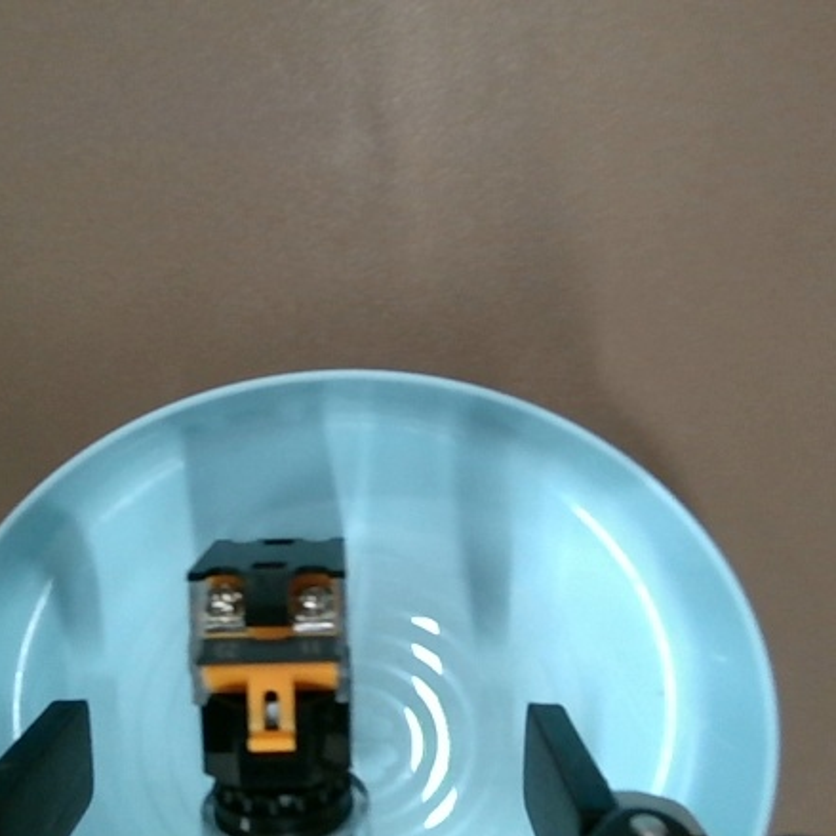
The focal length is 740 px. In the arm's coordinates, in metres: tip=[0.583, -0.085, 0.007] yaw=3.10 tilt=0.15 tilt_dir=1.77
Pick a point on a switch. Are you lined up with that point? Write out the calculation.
Switch: at (275, 715)
Where the gripper would land: (308, 744)
Gap right in the picture ≈ -0.005 m
Gap up in the picture ≈ 0.022 m
Picture right, in the arm's axes = (cos(yaw), sin(yaw)) = (cos(3.10), sin(3.10)) = (-0.999, 0.042)
Picture up, in the arm's axes = (-sin(yaw), cos(yaw)) = (-0.042, -0.999)
Move = gap right × picture right + gap up × picture up = -0.005 × (-0.999, 0.042) + 0.022 × (-0.042, -0.999) = (0.004, -0.022) m
New position = tip + move = (0.583, -0.085) + (0.004, -0.022) = (0.587, -0.107) m
Length of the move = √(0.004² + (-0.022)²) = 0.022 m
Lined up (within 0.02 m)? 0.022 ≥ 0.02, so no
